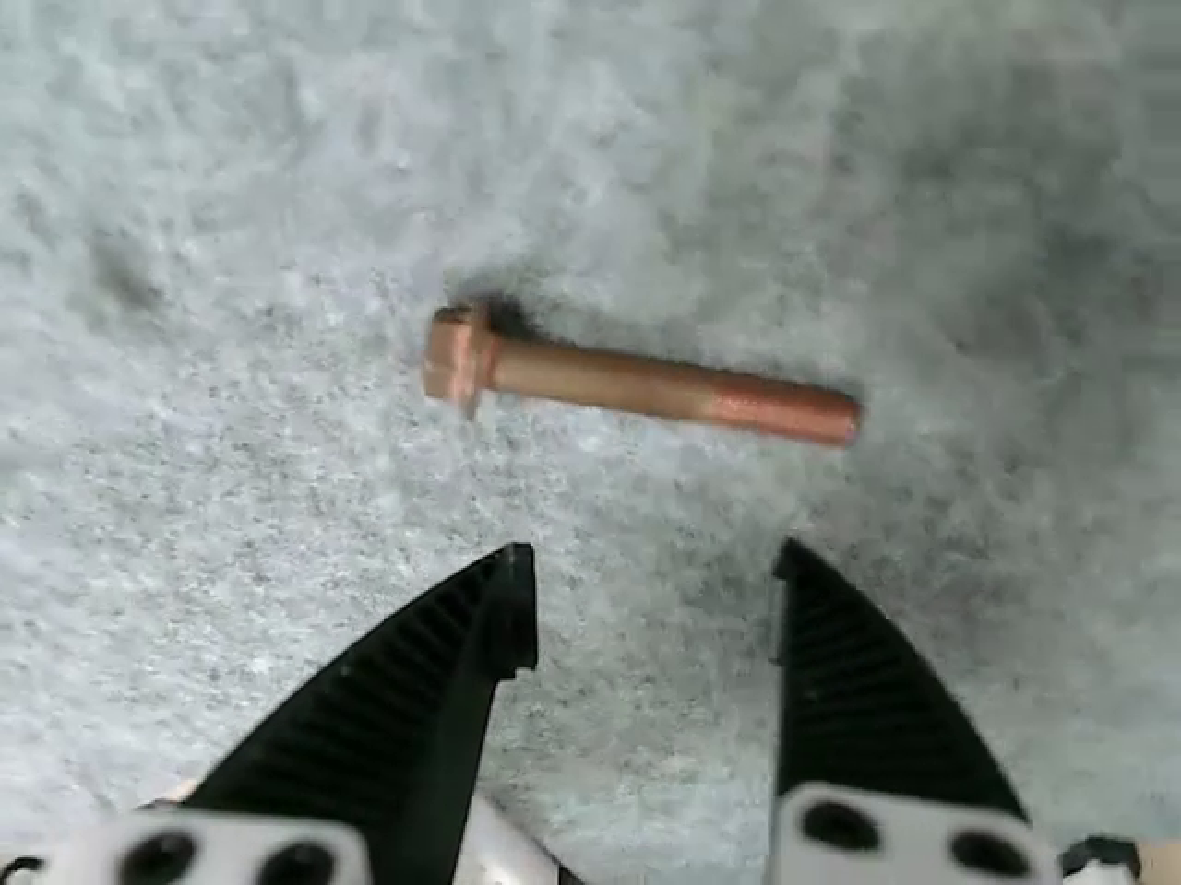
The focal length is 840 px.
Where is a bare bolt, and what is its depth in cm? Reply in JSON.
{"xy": [637, 386], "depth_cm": 14.7}
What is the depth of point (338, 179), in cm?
13.5
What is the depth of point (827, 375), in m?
0.15
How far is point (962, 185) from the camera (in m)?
0.13
